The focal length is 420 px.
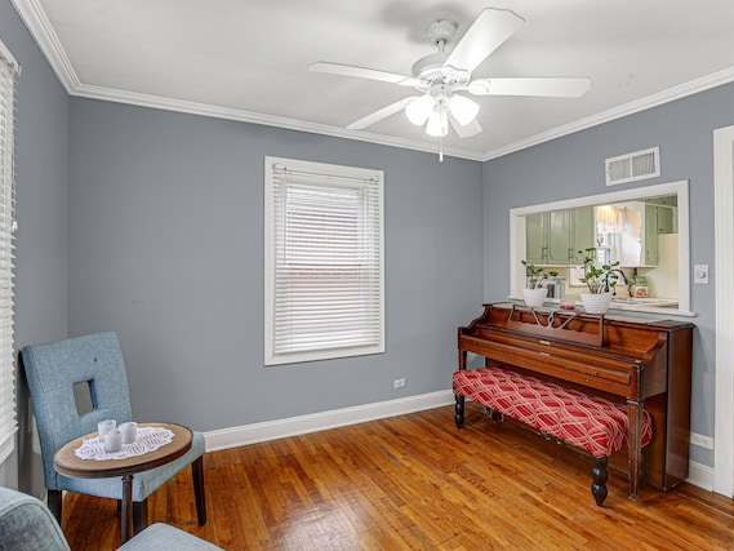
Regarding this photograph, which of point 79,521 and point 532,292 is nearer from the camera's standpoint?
point 79,521

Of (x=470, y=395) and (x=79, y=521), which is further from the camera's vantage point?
(x=470, y=395)

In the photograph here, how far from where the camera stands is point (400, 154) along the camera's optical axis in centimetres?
397

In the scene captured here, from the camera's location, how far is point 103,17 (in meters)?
2.01

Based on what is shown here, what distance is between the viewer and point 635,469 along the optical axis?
2.51 m

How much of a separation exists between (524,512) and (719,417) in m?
1.39

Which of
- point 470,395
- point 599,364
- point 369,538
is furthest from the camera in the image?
point 470,395

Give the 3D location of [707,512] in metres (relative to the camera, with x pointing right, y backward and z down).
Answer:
(1.94, -2.42, 1.35)

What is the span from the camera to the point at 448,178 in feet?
14.0

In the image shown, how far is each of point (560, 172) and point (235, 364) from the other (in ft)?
10.4

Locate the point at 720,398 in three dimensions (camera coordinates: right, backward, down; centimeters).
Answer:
(218, -263, 76)

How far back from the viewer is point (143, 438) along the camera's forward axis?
1.86 metres

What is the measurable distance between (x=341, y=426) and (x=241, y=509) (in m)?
1.32

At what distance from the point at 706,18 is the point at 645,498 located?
265 cm

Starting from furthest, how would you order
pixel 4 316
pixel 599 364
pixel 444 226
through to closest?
pixel 444 226 > pixel 599 364 > pixel 4 316

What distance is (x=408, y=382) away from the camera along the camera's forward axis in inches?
158

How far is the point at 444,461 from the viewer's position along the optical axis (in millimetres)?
3034

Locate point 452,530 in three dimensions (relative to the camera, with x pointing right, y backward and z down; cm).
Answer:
(45, -224, 136)

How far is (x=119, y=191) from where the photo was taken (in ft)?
9.38

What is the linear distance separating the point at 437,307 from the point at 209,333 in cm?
216

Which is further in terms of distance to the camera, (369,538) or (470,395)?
(470,395)

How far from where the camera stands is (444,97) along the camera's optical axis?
84.3 inches

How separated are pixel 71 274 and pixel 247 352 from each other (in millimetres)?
1299
